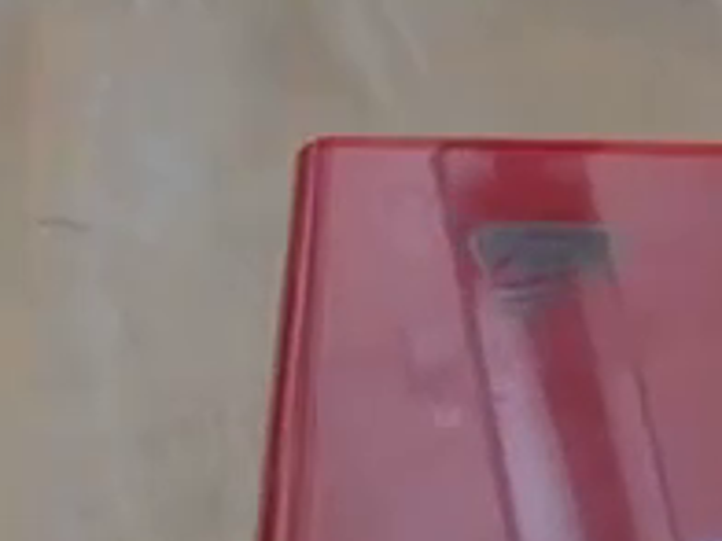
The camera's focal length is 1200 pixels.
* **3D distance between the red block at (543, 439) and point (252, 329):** 10.7 cm
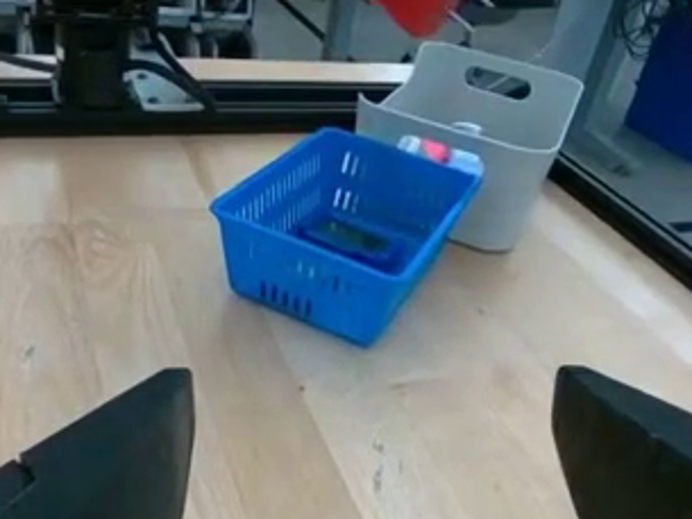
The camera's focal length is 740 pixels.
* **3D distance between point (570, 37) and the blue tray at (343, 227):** 297.3 cm
